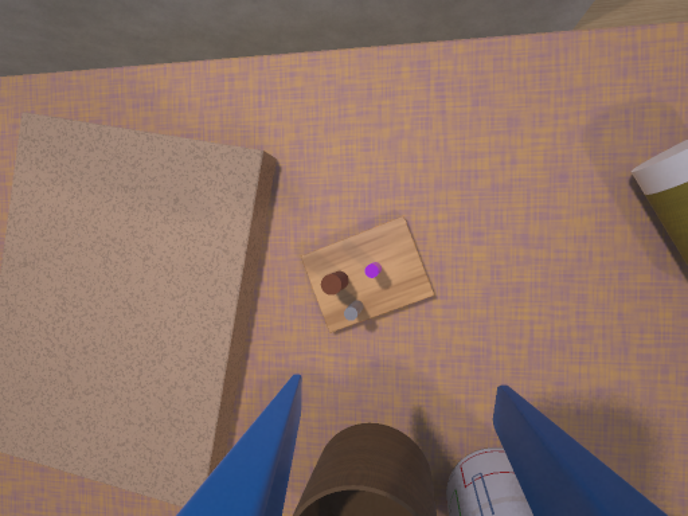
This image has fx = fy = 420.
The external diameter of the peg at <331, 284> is 0.5 in.
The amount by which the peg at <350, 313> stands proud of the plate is 1.2 in.
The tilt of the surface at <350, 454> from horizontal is 89°.
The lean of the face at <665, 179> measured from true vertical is 28°.
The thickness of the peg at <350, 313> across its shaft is 0.3 in.
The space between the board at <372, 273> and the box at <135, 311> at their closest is 1.2 in.
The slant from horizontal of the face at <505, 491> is 90°.
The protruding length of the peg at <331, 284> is 1.2 in.
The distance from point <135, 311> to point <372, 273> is 6.5 in.
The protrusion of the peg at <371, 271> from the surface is 1.1 in.
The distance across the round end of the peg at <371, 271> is 0.3 in.
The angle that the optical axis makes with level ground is 81°.
